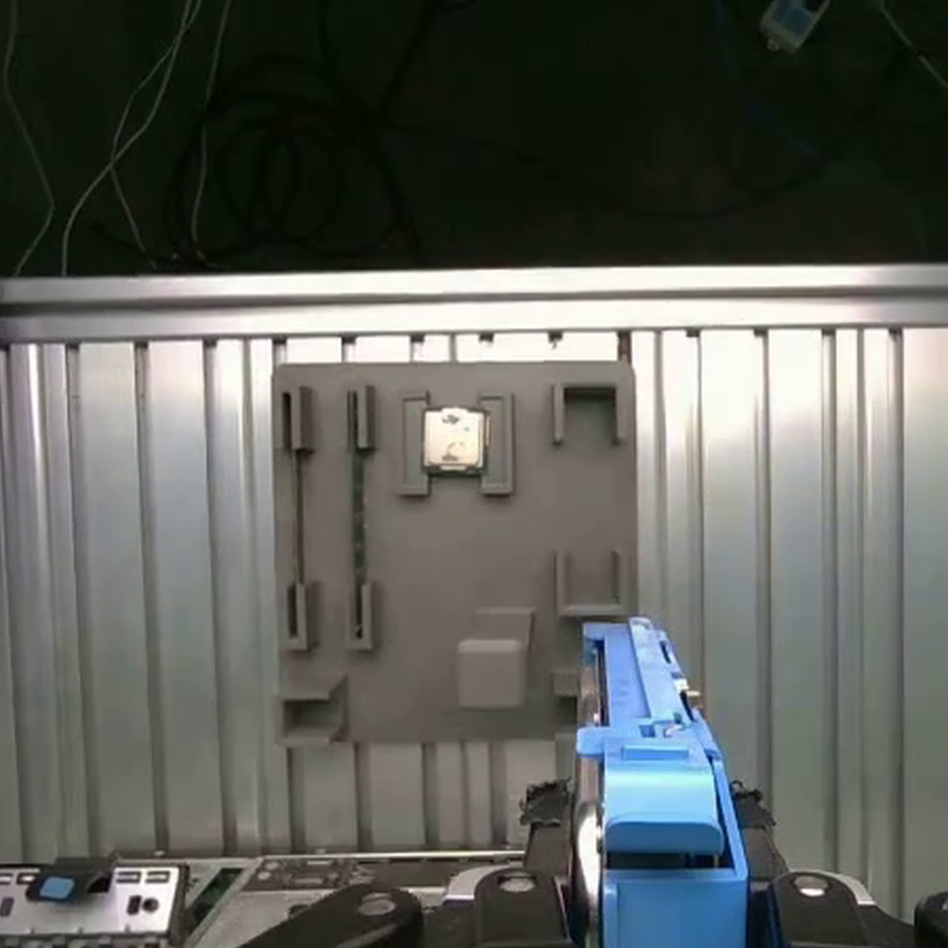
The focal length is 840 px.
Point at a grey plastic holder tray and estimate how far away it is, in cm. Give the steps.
Location: (458, 500)
Endpoints: (454, 366), (457, 739)
Size in the image = √((457 − 454)² + (739 − 366)²) = 373 px
Physical size ≈ 21.3 cm
Distance from the camera = focal length × physical size / size in the image = 840 × 21.3 / 373 = 48.0 cm
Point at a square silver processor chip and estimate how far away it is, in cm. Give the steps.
Location: (453, 430)
Endpoints: (455, 407), (455, 472)
Size in the image = 472 − 407 = 65 px
Physical size ≈ 3.6 cm
Distance from the camera = focal length × physical size / size in the image = 840 × 3.6 / 65 = 46.5 cm
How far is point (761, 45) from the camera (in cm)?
125.0
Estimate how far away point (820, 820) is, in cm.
49.5
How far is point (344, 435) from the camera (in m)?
0.45
